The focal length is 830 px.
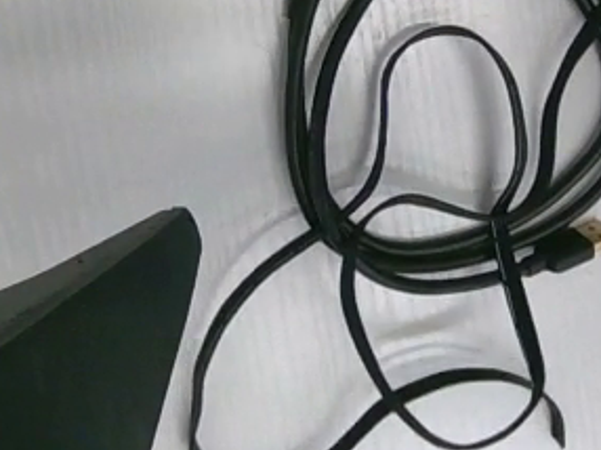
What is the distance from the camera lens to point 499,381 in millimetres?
320

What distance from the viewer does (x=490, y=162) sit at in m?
0.296

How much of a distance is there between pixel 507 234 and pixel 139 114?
135 mm

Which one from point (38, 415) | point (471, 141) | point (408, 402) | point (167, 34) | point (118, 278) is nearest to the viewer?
point (38, 415)

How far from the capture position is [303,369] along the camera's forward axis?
0.999 feet

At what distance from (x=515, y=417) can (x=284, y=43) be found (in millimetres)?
172

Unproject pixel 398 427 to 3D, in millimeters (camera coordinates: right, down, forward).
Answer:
(37, 76, 318)

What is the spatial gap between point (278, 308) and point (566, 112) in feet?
0.416

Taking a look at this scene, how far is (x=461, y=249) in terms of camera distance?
0.982 ft

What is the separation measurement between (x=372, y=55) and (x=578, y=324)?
13.7 centimetres

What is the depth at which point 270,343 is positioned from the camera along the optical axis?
11.80 inches

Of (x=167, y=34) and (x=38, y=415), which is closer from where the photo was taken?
(x=38, y=415)

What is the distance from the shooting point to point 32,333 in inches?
3.94

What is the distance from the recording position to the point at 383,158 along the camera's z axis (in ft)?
0.937

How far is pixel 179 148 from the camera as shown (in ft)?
0.908

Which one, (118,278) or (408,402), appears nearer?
(118,278)

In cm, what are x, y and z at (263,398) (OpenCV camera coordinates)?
(-1.2, 6.0, 30.5)

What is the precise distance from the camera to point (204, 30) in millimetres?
269

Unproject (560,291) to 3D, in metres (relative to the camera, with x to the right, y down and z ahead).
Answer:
(0.101, 0.026, 0.315)

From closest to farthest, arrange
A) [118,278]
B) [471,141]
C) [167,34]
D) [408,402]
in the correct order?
[118,278] < [167,34] < [471,141] < [408,402]

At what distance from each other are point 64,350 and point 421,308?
21.2 cm

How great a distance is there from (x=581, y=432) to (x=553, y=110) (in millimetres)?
136
